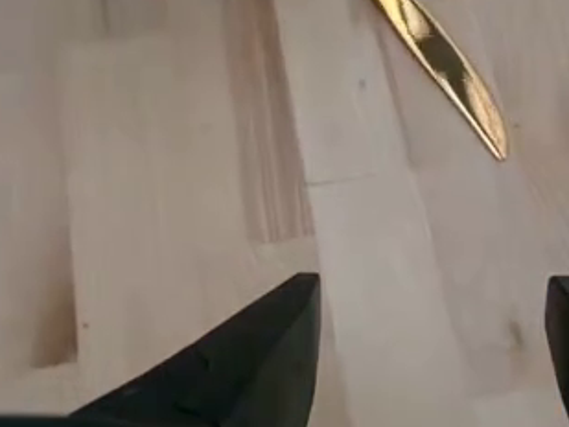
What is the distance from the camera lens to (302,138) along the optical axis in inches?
10.09

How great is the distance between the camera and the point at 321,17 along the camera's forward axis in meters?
0.271

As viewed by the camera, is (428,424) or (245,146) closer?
(428,424)

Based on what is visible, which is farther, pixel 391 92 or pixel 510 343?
pixel 391 92

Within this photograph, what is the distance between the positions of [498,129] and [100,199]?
171 mm

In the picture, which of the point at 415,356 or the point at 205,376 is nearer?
the point at 205,376

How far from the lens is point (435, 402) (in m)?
0.227

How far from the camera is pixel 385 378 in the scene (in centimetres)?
23.0

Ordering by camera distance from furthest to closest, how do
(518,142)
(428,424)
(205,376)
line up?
(518,142) > (428,424) > (205,376)

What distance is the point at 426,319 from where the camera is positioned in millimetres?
235

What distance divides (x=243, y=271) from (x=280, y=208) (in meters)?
0.029

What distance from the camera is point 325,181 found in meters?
0.251

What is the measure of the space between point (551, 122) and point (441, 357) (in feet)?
0.386

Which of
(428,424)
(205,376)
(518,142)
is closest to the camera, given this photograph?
(205,376)

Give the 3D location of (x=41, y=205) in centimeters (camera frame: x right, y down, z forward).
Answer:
(-9.4, -0.4, 25.2)

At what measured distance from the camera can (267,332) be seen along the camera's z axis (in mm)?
80

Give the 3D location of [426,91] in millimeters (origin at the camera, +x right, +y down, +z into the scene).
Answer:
(64, -55, 260)

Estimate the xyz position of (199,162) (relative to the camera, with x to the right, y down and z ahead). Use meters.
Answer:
(-0.034, -0.021, 0.255)

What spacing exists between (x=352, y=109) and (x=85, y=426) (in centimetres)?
23.3

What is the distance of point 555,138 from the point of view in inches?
9.95

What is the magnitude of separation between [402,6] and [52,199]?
0.172 meters

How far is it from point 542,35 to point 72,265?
230 millimetres

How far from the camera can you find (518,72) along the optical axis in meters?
0.262
